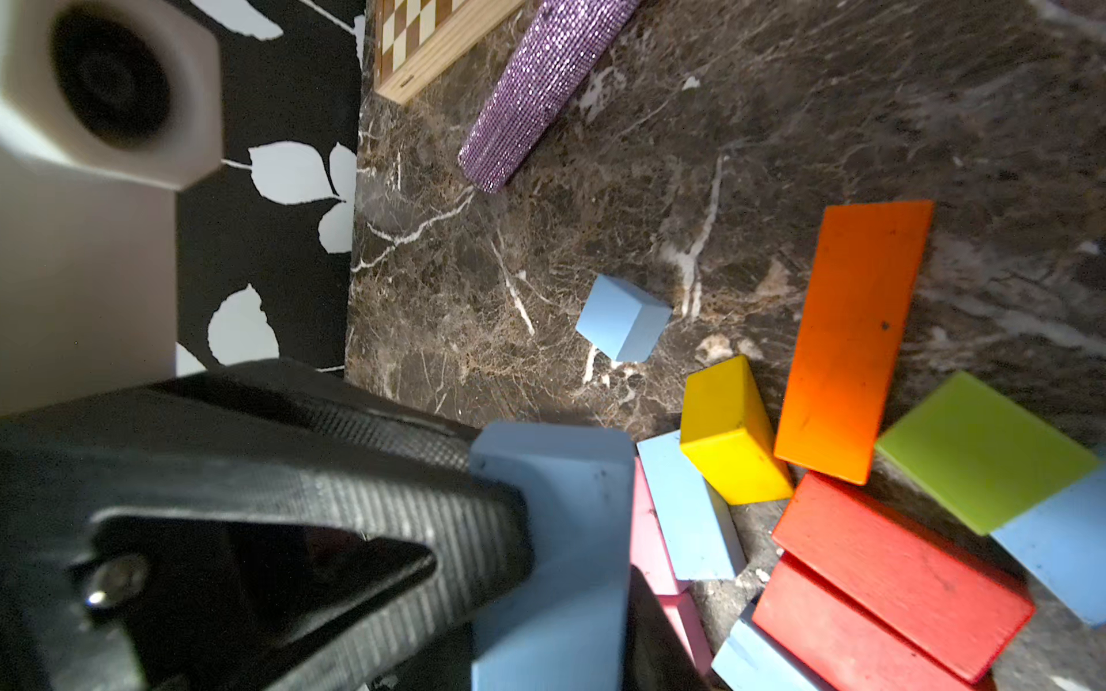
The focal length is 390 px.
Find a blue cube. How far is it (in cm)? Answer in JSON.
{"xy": [624, 318], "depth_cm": 18.3}
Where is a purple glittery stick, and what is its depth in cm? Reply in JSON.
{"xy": [574, 30], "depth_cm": 20.2}
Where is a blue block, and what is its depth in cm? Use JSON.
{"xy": [693, 512], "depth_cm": 17.3}
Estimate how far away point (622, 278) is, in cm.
21.8
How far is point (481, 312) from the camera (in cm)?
31.3
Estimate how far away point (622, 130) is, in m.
0.217
